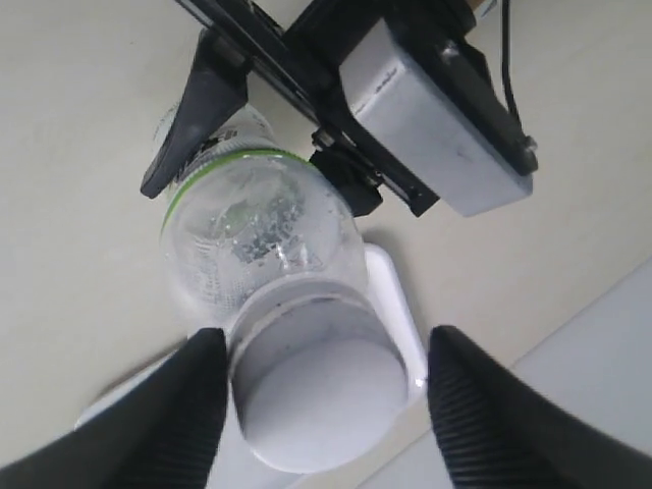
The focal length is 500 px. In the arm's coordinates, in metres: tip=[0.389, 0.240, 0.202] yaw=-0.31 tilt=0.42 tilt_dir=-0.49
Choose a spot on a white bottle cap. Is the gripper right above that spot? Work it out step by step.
White bottle cap: at (315, 403)
Where the gripper would land: (331, 364)
Error right in the picture ≈ -0.008 m
Error up in the picture ≈ -0.002 m
Picture right, in the arm's axes = (cos(yaw), sin(yaw)) = (cos(-0.31), sin(-0.31)) = (0.952, -0.305)
Picture up, in the arm's axes = (-sin(yaw), cos(yaw)) = (0.305, 0.952)
Move = error right × picture right + error up × picture up = -0.008 × (0.952, -0.305) + (-0.002) × (0.305, 0.952) = (-0.008, 0.001) m
New position = tip + move = (0.389, 0.240) + (-0.008, 0.001) = (0.381, 0.241) m
Distance to move = √((-0.008)² + 0.001²) = 0.008 m
Lined up (within 0.02 m)? 0.008 < 0.02, so yes
